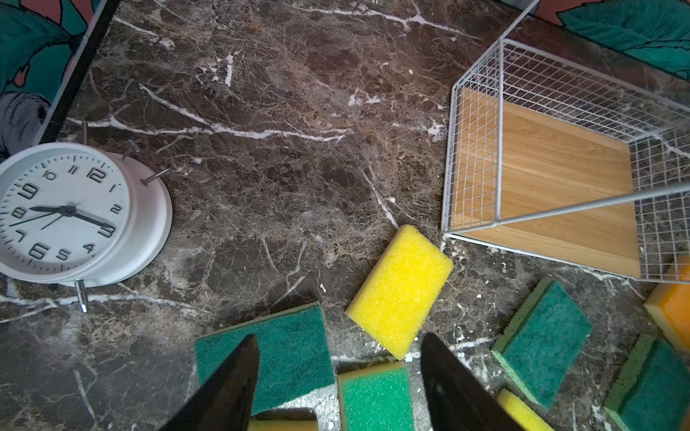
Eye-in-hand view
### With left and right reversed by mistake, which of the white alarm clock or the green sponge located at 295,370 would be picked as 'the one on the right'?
the white alarm clock

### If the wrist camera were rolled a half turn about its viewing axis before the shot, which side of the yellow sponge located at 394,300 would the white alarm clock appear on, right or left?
right

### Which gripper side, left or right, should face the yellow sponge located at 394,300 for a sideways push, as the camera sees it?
right

